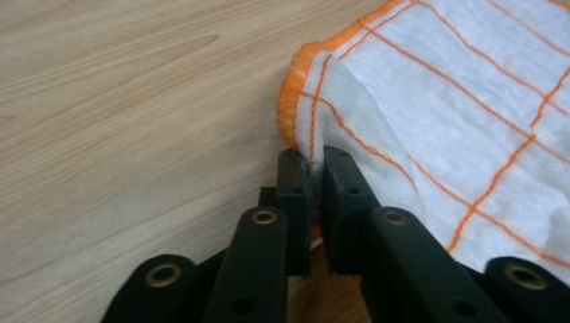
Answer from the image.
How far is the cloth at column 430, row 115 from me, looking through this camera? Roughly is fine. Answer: The cloth at column 430, row 115 sits about 14 cm away.
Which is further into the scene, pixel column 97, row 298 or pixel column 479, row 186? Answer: Pixel column 479, row 186, it's more distant.
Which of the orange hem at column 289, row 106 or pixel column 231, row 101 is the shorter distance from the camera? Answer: It looks like the orange hem at column 289, row 106 is nearer.
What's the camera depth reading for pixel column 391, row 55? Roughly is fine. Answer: Estimated at 15 cm.
